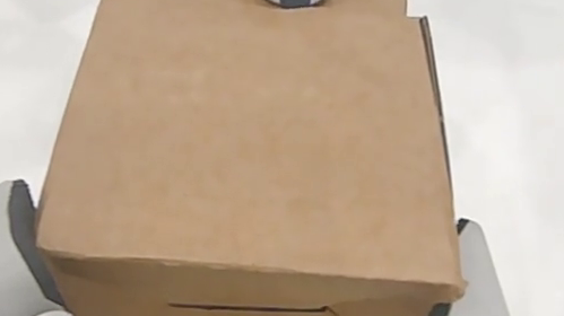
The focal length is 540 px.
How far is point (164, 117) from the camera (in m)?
0.111
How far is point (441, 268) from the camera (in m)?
0.095
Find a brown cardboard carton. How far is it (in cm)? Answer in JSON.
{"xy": [251, 151], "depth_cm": 10.7}
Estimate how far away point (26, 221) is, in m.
0.098
